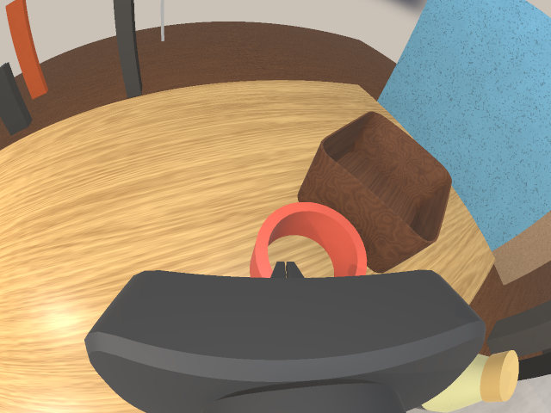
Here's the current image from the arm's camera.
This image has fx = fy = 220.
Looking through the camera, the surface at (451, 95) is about 38.2 cm away.
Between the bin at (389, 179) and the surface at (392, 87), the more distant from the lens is the surface at (392, 87).
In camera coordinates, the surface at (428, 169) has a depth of 25.3 cm.
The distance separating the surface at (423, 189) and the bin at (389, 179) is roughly 5.5 cm.
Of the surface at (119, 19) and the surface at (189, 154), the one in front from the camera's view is the surface at (189, 154).
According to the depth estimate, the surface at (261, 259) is 16.0 cm from the camera.
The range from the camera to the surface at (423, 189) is 27.4 cm.
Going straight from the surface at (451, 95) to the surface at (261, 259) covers 58.4 cm.
